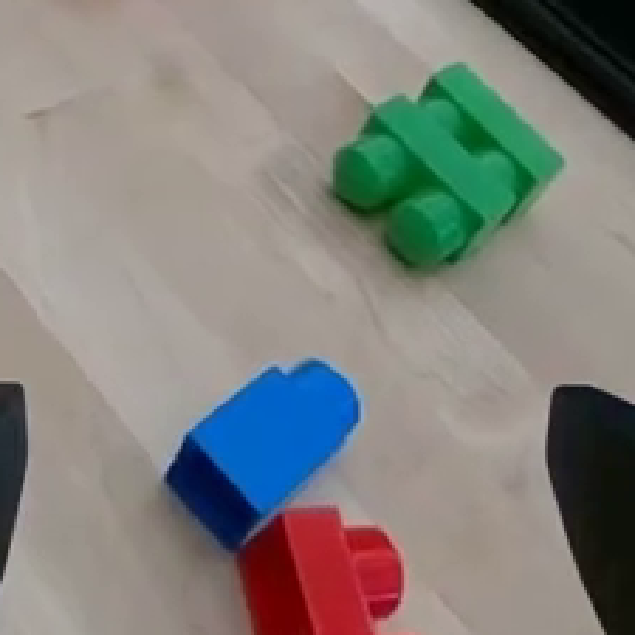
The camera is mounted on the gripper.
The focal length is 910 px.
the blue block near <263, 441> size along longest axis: 62 mm.
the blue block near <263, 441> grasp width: 32 mm.
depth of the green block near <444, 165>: 353 mm.
